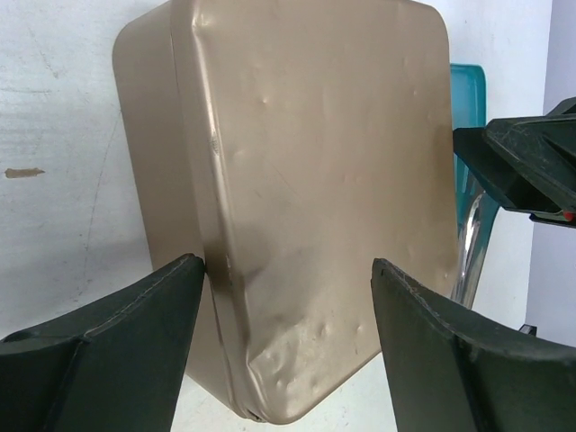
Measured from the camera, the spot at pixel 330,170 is 0.167 metres away.
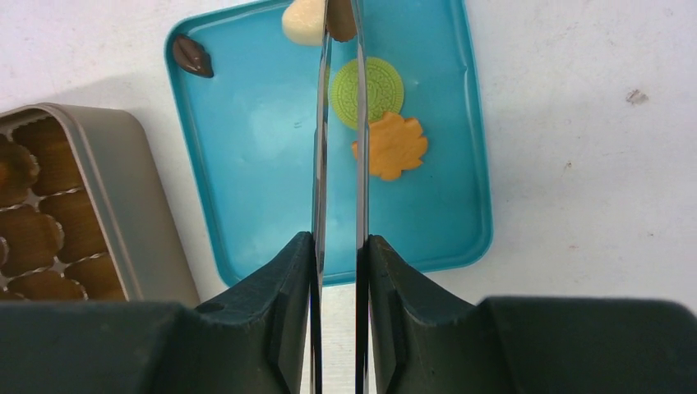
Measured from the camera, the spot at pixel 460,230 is 0.231 metres away.
